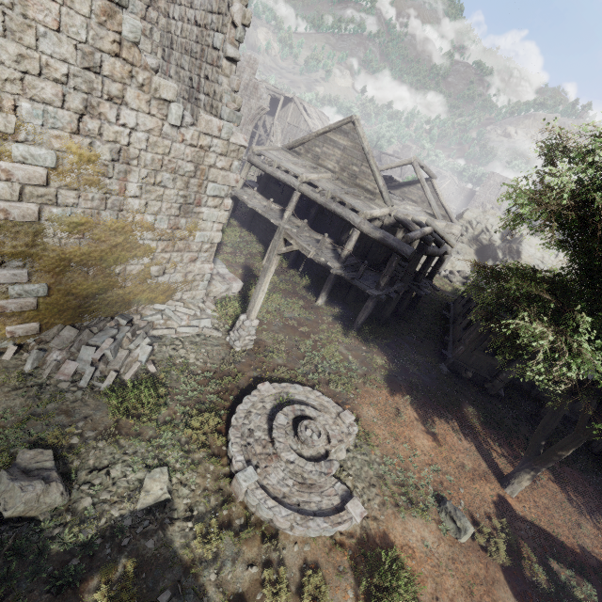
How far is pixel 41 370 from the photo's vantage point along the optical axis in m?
7.81

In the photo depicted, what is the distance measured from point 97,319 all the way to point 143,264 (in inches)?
85.8

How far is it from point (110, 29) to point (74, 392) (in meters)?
8.07

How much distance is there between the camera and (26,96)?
566 centimetres

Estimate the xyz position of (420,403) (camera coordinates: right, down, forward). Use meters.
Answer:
(4.78, 4.11, 12.00)

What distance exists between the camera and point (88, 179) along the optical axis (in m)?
7.09

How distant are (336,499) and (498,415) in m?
9.76

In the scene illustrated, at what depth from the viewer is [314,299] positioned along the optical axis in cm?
1633

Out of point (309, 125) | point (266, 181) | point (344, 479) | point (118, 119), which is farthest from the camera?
point (309, 125)

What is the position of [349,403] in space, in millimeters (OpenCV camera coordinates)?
(1709, 3633, 10617)

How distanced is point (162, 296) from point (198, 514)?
6.90 meters

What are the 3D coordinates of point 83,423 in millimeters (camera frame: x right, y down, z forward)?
(-5084, 2866, 7027)

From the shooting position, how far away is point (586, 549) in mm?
8883

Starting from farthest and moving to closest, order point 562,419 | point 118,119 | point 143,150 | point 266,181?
1. point 266,181
2. point 562,419
3. point 143,150
4. point 118,119

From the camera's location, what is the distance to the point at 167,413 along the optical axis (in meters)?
8.00

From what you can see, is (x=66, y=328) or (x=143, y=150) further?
(x=66, y=328)

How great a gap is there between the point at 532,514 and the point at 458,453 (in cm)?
243

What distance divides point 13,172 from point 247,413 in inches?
296

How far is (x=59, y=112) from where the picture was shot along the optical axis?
20.0ft

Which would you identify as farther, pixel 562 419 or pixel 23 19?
pixel 562 419

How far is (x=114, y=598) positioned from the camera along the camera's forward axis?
490 cm

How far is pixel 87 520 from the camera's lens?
5.65 meters

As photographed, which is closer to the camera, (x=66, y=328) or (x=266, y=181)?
(x=66, y=328)
